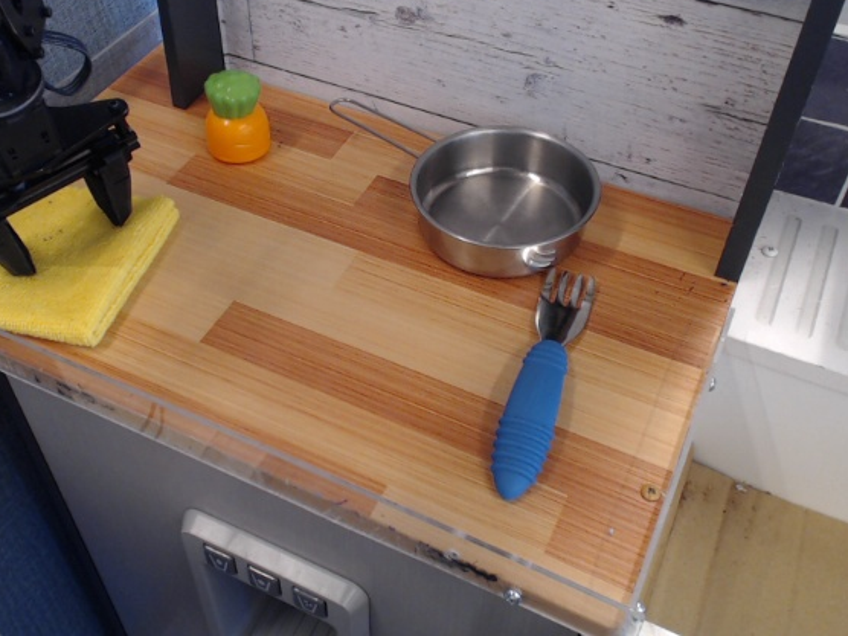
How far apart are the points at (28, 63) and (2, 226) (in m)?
0.083
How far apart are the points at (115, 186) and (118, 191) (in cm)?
0.5
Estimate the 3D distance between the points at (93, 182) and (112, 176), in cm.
3.4
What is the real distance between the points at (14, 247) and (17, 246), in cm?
0.2
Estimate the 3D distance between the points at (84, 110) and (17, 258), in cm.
8.1
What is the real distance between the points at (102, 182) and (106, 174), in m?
0.011
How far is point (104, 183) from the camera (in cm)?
46.7
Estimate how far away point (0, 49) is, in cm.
36.8
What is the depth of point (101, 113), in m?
0.448
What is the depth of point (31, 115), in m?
0.407
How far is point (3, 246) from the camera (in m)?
0.446
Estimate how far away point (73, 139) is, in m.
0.439
